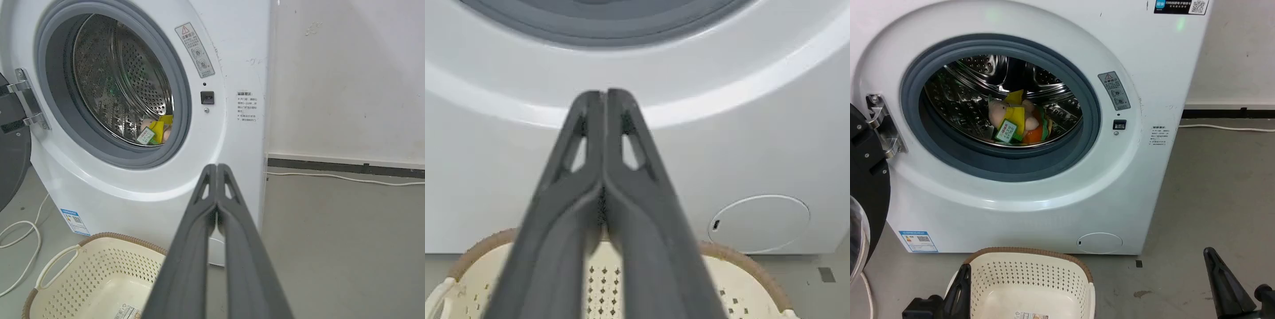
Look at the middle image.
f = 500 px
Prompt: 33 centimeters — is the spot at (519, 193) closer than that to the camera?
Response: No

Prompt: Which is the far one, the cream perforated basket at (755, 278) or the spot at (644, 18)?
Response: cream perforated basket at (755, 278)

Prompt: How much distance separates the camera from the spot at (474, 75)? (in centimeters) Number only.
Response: 42.3

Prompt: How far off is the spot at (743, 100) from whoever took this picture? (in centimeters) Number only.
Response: 44.2

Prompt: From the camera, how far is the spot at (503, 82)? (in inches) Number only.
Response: 16.9

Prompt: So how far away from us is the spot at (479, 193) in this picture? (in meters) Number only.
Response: 0.509

